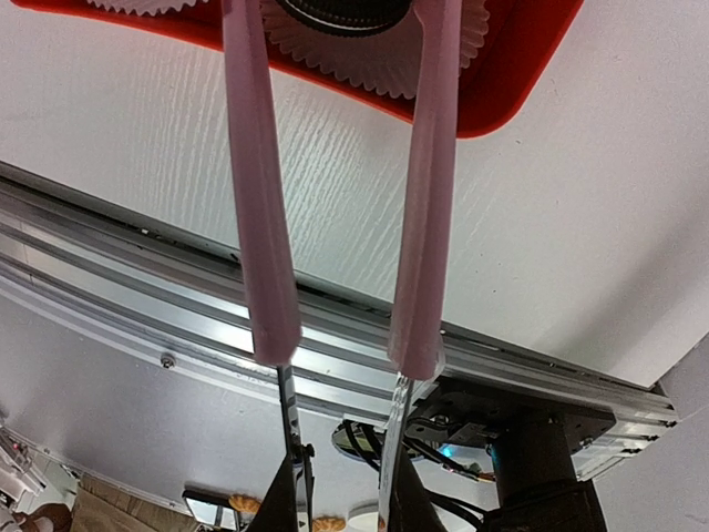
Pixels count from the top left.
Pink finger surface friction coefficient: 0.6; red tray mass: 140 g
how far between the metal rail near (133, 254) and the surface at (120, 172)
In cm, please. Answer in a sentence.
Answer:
The Euclidean distance from the metal rail near (133, 254) to the surface at (120, 172) measures 5.1 cm.
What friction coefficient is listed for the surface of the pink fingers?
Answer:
The friction coefficient listed for the pink fingers is 0.6.
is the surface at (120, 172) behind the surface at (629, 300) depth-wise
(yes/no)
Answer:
no
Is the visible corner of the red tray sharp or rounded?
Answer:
It is rounded
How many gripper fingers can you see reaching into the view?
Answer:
Two gripper fingers
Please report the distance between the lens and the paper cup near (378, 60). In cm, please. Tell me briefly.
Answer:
The paper cup near (378, 60) sits 11.7 cm from the camera.
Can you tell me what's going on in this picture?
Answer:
A pair of pink gripper fingers reaches over a white surface toward a red tray holding fluted white paper liners, with a metal rail, black equipment and cables also in view.
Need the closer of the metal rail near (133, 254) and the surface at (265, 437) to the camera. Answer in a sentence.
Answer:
Looking at the metal rail near (133, 254) and the surface at (265, 437), what sits nearer the lens is the metal rail near (133, 254).
